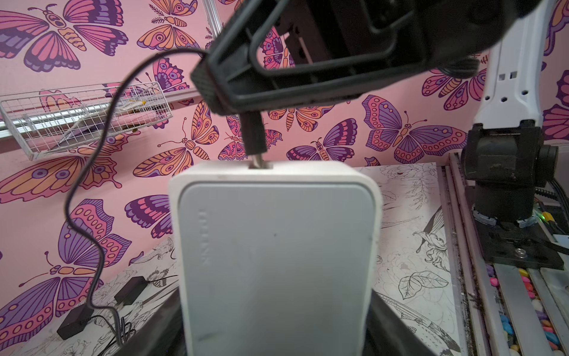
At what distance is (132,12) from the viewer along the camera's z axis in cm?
59.2

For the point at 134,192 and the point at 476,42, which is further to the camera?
the point at 134,192

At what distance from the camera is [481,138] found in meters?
0.31

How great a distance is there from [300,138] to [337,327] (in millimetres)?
799

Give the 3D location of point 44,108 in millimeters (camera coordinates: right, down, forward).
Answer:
(-565, -152, 437)

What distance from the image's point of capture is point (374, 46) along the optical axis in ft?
0.25

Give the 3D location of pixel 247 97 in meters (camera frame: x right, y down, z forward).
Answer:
(-0.011, -0.023, 0.059)

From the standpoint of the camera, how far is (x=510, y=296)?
26.1cm

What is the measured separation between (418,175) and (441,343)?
412 mm

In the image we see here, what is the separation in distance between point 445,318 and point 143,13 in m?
0.99

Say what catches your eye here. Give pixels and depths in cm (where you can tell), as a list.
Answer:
- black barrel plug [255,135]: 6.8 cm
- pale grey plastic switch box [274,253]: 6.9 cm
- white wire basket [82,113]

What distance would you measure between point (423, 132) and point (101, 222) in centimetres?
94.2

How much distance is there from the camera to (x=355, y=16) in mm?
75

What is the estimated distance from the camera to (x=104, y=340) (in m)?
0.35

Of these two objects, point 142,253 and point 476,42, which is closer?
point 476,42

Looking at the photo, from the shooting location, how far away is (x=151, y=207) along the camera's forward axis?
0.62 meters

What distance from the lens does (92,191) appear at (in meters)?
0.50

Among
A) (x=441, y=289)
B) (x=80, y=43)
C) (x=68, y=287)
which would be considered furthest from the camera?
(x=80, y=43)
